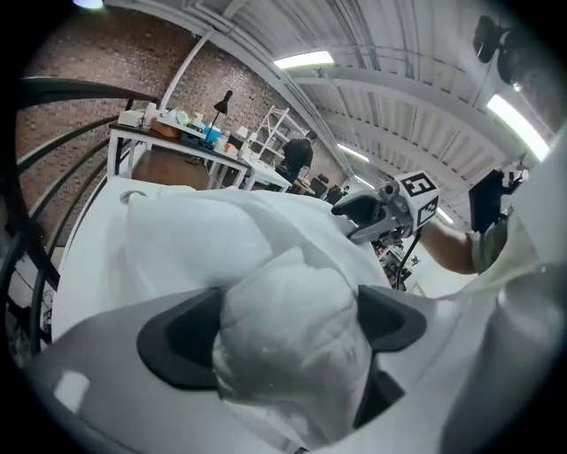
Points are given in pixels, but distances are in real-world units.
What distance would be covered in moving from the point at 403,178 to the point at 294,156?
6.380 ft

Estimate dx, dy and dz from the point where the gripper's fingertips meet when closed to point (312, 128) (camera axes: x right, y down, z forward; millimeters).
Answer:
(820, -3077, 3550)

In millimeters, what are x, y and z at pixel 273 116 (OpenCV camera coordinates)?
(-323, -2710, 2841)

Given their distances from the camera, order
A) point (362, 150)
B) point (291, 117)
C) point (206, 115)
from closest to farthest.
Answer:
point (206, 115)
point (291, 117)
point (362, 150)

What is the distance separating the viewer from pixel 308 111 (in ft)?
10.31

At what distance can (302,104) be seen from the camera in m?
2.91

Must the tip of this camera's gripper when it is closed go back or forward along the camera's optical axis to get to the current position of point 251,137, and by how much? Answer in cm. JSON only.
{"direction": "forward", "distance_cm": 236.1}

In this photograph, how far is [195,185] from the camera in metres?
1.76

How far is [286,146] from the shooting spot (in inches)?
77.24

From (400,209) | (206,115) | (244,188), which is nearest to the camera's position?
(400,209)

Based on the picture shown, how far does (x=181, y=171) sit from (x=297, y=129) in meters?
2.92

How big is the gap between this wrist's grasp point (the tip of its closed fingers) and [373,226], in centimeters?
17.7

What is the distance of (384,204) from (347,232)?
0.319ft

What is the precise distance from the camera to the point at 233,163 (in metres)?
1.10

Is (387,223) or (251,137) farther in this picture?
(251,137)

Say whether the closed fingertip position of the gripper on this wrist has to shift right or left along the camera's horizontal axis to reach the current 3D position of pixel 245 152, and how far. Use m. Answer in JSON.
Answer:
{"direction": "left", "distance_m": 0.480}

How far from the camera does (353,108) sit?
235.7 centimetres

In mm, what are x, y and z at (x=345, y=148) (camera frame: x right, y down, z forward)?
(1891, -2378, 3695)

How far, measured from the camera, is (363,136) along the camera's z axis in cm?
319.0

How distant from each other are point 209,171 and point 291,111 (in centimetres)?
273.0

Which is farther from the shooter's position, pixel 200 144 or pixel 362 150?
pixel 362 150

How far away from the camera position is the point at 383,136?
7.765ft

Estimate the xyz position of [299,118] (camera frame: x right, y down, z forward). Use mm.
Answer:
(403, -3080, 3303)

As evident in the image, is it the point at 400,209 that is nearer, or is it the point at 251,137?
the point at 400,209

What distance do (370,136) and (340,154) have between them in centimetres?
251.9

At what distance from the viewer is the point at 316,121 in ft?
11.63

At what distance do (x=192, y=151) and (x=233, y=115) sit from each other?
2446 mm
